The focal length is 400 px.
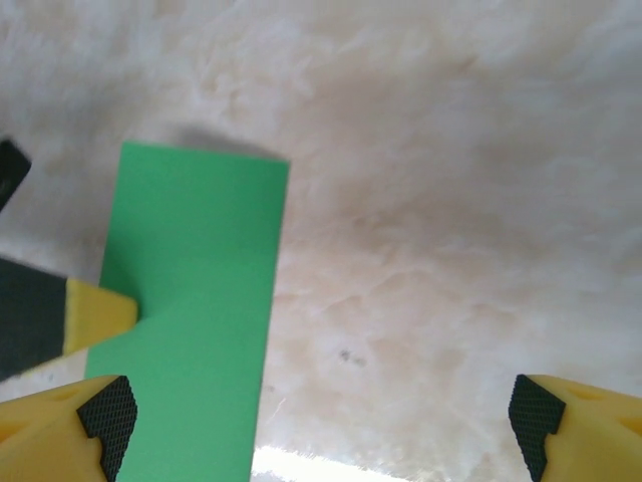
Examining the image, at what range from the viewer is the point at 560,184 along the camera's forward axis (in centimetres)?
16.9

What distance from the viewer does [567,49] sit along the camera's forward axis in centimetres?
17.4

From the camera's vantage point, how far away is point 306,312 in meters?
0.210

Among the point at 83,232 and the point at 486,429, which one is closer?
the point at 486,429

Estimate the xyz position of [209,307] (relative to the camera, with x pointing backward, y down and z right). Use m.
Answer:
(-0.229, 0.036, -0.065)

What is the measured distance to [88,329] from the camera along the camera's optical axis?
7.32 inches

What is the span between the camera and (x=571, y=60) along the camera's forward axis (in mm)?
173

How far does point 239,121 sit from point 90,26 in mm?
176

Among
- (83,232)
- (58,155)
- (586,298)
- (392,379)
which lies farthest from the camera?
(58,155)

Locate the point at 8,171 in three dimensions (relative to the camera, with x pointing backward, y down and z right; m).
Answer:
(-0.213, -0.040, -0.171)

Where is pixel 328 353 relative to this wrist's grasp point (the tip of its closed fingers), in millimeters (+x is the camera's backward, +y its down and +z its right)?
(-110, 21, 3)

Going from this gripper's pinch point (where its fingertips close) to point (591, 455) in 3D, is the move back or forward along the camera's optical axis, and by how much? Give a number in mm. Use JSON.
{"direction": "back", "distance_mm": 26}

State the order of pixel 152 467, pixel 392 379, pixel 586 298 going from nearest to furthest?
pixel 586 298 < pixel 392 379 < pixel 152 467

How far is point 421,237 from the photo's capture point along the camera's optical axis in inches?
7.50

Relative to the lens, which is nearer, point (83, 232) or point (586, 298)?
point (586, 298)

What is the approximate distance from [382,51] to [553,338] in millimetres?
162

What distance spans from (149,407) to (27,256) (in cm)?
17.9

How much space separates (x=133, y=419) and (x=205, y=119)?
0.659 feet

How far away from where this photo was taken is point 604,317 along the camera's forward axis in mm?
158

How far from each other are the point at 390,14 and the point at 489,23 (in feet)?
0.167

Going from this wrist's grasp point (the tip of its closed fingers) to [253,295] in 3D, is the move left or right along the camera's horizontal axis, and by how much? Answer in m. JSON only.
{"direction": "left", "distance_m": 0.039}

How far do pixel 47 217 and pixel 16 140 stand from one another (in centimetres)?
8.6

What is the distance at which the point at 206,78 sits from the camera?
0.834 ft

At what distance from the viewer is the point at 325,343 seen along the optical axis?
0.671ft

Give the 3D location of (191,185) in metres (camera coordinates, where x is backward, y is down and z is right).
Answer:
(-0.239, -0.036, -0.079)

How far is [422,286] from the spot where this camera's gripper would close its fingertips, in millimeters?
107
